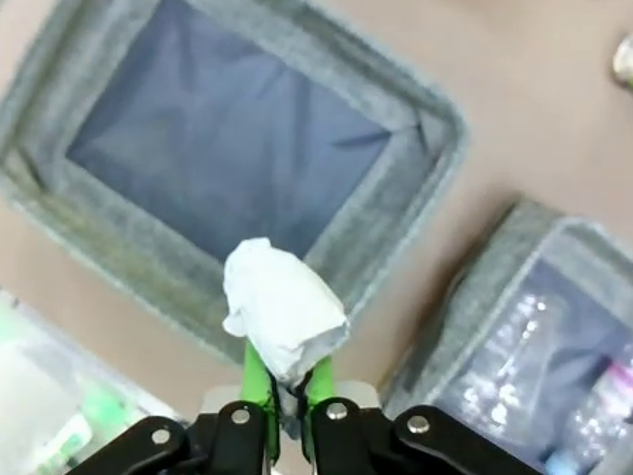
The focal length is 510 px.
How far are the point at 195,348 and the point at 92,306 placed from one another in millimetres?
95

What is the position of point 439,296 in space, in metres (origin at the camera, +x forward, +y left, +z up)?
(0.404, -0.098, -0.047)

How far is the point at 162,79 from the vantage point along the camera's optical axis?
373 millimetres

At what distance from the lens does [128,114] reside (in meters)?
0.377

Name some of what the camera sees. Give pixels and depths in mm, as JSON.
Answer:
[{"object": "crumpled white paper ball", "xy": [281, 302], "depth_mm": 127}]

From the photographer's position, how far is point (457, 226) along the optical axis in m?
0.397

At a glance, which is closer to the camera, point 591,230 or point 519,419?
point 591,230

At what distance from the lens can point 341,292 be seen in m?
0.377

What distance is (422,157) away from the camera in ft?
1.227

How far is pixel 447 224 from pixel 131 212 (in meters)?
0.248

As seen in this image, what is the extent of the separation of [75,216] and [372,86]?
0.825 feet

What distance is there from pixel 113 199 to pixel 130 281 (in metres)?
0.087

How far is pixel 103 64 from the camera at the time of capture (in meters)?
0.367

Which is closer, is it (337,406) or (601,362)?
(337,406)

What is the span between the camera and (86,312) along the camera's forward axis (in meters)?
0.404

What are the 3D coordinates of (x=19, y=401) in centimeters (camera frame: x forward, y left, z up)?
(46.0, 30.8, -17.5)

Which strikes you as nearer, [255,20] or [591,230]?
[591,230]

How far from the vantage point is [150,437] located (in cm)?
9.9
